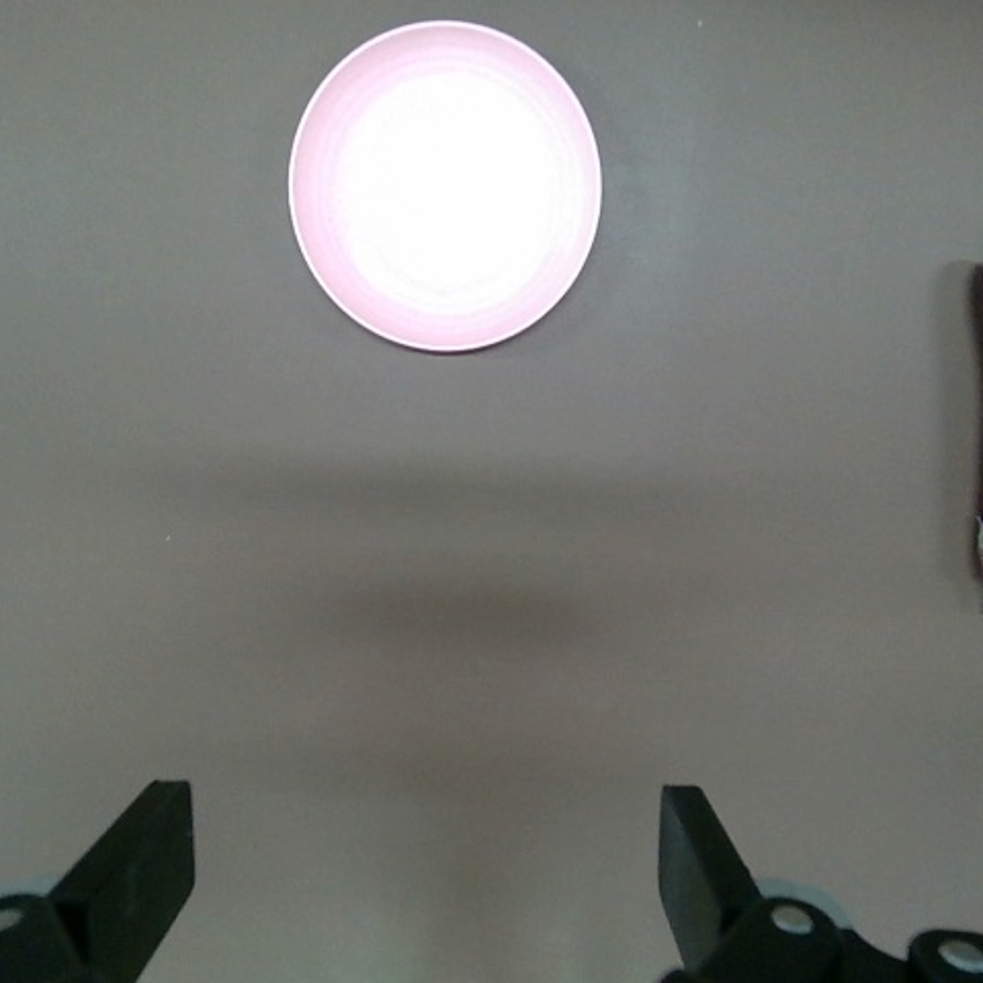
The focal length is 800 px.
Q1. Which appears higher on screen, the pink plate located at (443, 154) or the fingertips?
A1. the pink plate located at (443, 154)

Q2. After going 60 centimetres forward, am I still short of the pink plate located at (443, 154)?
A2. no

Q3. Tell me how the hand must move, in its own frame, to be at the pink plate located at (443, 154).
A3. left by 1.4 centimetres / up by 25.3 centimetres / forward by 36.7 centimetres

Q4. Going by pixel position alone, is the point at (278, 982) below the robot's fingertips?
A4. yes

